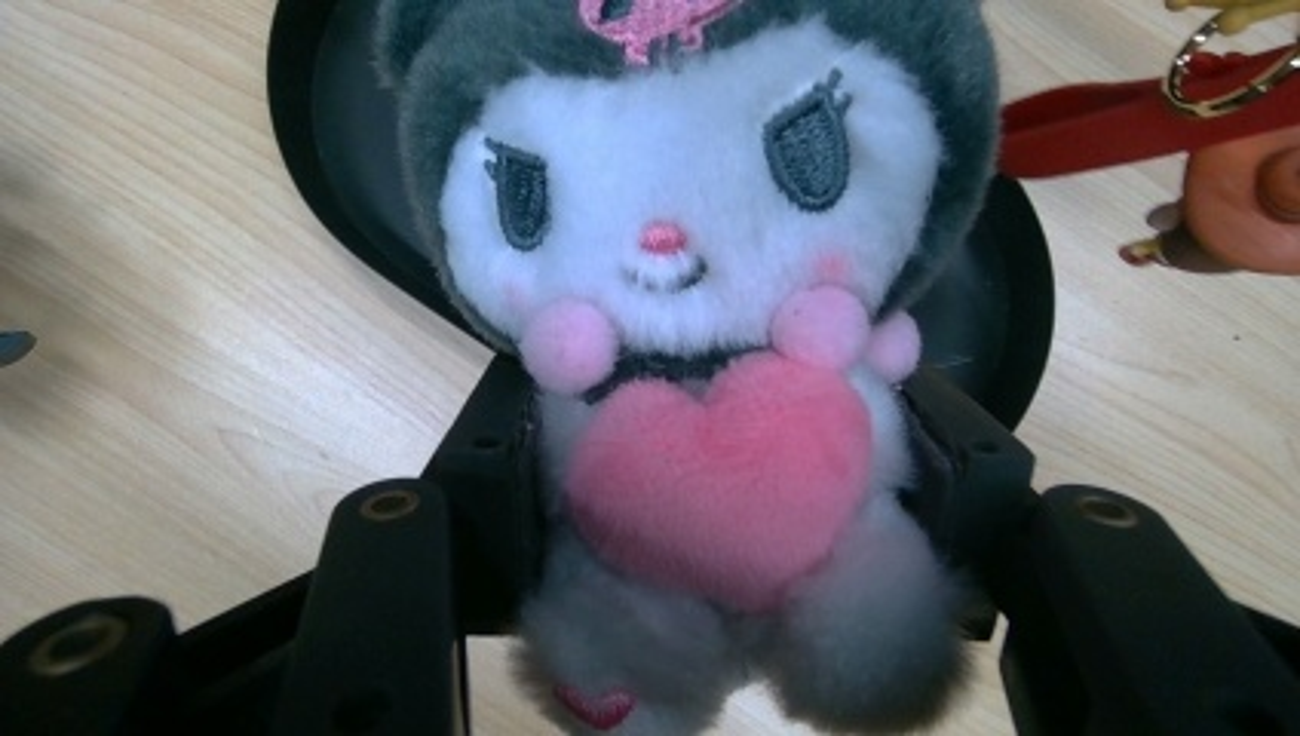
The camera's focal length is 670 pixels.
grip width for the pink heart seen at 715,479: 0.031 m
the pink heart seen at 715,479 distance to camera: 0.072 m
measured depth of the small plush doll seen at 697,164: 0.071 m
